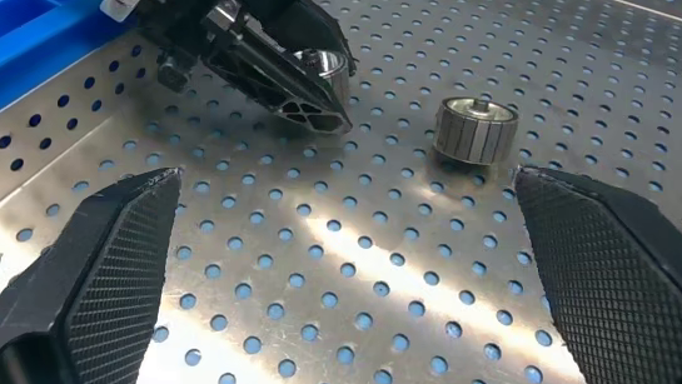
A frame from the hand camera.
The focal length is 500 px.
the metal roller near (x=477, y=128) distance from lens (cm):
23
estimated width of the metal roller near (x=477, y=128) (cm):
4
